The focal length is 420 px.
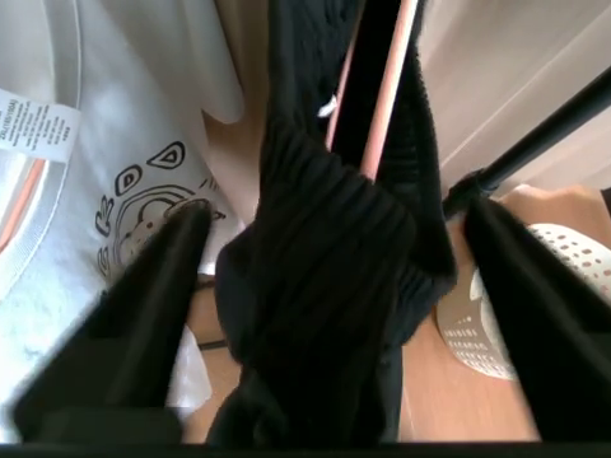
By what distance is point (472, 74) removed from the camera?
1.964ft

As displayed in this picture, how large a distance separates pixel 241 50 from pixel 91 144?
260mm

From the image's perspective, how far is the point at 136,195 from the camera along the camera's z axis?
38.3 cm

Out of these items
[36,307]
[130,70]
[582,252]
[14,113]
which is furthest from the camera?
[582,252]

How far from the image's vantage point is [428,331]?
1.198 m

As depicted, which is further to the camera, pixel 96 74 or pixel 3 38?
pixel 96 74

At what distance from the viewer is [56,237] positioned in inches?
9.45

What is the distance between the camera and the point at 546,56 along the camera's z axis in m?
0.576

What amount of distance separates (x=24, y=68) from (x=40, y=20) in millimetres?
28

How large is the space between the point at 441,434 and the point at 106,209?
1085 millimetres

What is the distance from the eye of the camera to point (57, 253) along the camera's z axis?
0.798ft

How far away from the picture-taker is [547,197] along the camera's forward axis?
1.313 m

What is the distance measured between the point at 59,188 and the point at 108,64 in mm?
90

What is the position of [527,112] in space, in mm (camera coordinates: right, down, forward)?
(375, -197, 692)

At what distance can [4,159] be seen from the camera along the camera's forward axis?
188mm

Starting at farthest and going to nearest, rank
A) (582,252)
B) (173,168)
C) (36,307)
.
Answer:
(582,252) > (173,168) > (36,307)

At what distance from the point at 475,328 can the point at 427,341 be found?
28.2cm

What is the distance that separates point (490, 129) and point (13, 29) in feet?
2.413

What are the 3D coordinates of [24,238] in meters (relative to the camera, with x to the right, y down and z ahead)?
(-0.142, 0.005, 0.208)

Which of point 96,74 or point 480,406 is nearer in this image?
point 96,74

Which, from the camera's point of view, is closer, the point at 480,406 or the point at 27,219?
the point at 27,219

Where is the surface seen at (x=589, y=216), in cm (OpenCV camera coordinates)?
(90.4, -3.8, 130.0)

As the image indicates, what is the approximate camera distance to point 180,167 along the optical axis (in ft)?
1.239
